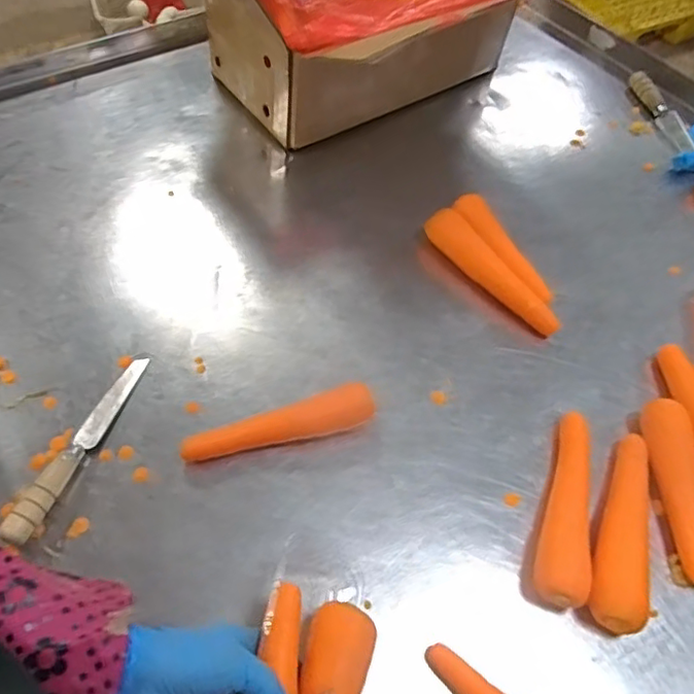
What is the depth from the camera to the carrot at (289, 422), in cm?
58.3
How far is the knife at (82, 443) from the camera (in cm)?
57.6
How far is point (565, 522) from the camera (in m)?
0.536
